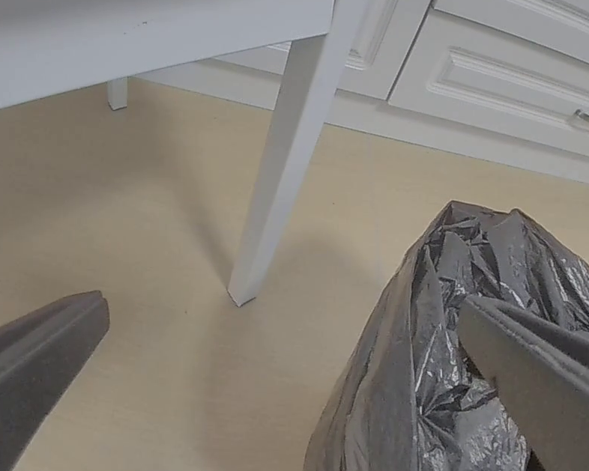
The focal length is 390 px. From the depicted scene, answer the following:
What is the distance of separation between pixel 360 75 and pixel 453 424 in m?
0.507

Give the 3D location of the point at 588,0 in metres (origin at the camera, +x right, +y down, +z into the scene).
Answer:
(0.434, -0.301, 0.404)

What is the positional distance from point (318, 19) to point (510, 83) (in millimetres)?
533

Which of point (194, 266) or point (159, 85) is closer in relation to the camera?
point (194, 266)

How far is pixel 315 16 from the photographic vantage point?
16.2cm

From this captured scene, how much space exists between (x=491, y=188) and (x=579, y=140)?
0.691 feet

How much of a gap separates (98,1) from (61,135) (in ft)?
1.681

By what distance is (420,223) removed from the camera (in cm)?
59.4

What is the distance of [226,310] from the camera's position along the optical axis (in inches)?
17.82

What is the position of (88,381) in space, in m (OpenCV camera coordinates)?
(-0.204, 0.159, 0.373)

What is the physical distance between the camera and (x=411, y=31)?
1.614 ft

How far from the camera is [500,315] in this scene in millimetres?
88

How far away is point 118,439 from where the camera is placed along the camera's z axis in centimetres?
35.3

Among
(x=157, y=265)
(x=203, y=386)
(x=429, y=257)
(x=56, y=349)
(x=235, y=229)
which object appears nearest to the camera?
(x=56, y=349)

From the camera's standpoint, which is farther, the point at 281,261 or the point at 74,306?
the point at 281,261

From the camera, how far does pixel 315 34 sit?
170 mm

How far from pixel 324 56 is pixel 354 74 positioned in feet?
1.381

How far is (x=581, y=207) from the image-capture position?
708mm

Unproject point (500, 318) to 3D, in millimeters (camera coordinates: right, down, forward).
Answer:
(47, 21, 87)

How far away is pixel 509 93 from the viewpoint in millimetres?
568

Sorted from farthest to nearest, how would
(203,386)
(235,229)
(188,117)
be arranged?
(188,117)
(235,229)
(203,386)

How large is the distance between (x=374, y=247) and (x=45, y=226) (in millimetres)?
434

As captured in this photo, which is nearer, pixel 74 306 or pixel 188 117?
pixel 74 306
